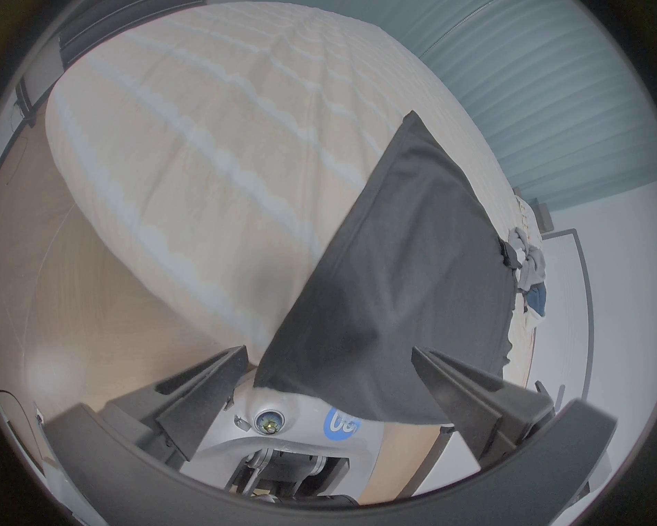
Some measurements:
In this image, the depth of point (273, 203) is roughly 12 centimeters.
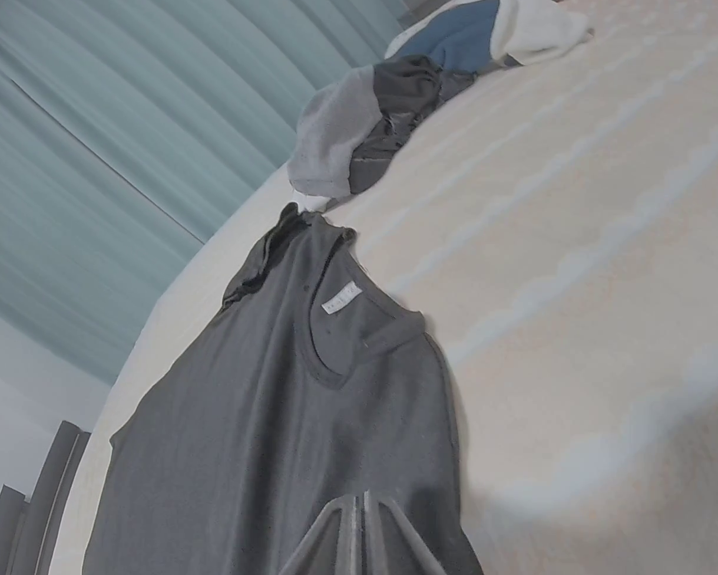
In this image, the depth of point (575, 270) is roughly 13 centimeters.
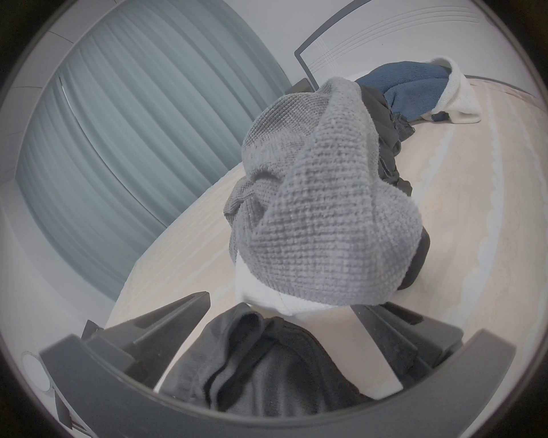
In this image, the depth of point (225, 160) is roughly 116 centimeters.
